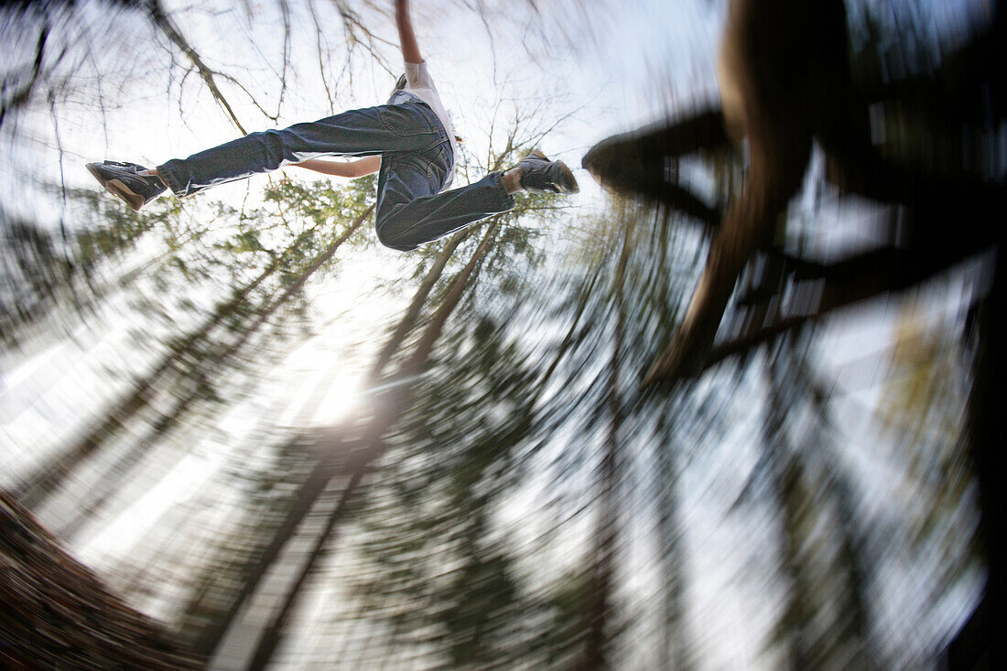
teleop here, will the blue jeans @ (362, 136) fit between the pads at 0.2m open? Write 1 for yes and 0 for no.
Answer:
0
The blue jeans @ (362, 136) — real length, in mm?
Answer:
1121mm
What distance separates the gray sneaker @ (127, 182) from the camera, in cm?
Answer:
210.1cm
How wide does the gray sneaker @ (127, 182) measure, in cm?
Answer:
12.0cm
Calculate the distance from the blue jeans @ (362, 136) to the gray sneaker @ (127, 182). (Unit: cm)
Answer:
76.9cm
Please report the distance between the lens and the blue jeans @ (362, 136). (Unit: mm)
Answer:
2133mm
